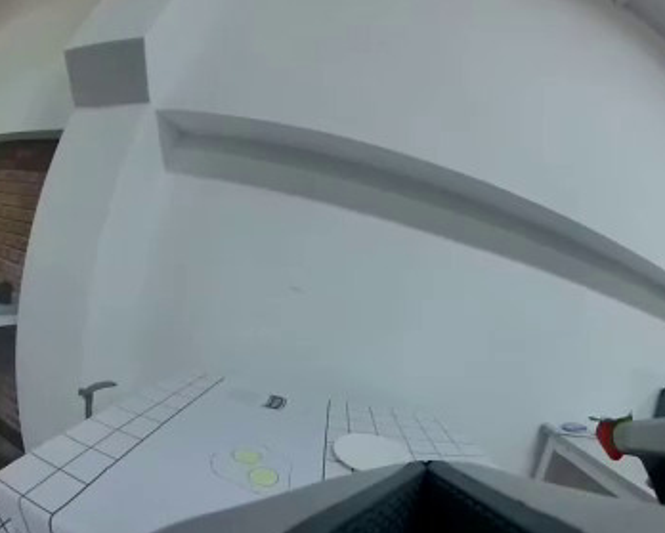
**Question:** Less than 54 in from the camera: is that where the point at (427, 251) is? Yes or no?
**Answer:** yes

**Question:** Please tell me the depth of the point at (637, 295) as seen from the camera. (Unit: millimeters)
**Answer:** 789

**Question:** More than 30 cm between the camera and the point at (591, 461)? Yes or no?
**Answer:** yes

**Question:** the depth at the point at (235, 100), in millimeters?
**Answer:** 869

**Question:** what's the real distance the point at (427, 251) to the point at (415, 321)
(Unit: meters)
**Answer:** 0.23

